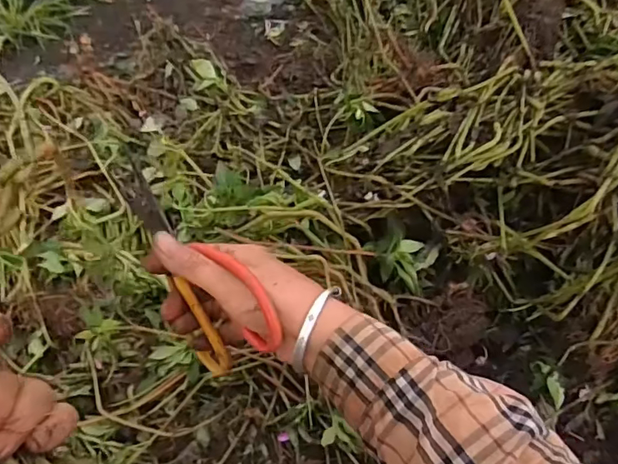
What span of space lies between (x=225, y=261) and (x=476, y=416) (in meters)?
0.179

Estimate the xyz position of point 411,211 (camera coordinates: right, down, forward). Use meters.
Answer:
(0.140, -0.023, 0.704)

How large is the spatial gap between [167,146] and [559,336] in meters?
0.574

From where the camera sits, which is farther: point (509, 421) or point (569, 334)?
point (569, 334)

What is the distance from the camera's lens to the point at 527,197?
2.569 ft

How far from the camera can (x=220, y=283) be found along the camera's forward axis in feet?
1.079

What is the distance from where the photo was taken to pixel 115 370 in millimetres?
749

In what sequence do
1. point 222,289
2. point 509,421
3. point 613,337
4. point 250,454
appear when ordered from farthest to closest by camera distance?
point 250,454 > point 613,337 > point 222,289 > point 509,421

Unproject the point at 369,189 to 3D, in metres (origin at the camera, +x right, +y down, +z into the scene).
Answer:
(0.079, -0.049, 0.683)

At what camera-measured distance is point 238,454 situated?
69.9 centimetres

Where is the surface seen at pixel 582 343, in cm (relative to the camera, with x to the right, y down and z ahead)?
(33.3, 13.7, 59.6)

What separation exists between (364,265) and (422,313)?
0.334 ft

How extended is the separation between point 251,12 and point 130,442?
844mm

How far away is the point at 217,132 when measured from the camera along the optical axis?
3.038 feet

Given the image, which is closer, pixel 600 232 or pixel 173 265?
pixel 173 265

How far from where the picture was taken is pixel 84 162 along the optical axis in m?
0.912

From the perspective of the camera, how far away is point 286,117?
36.39 inches

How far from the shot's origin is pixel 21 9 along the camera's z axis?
1157 mm

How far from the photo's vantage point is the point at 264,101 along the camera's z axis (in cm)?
95.7

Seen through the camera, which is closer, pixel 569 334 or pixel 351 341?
pixel 351 341

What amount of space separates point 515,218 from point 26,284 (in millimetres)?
708

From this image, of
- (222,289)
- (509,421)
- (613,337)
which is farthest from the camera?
(613,337)

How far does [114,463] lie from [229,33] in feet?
2.733
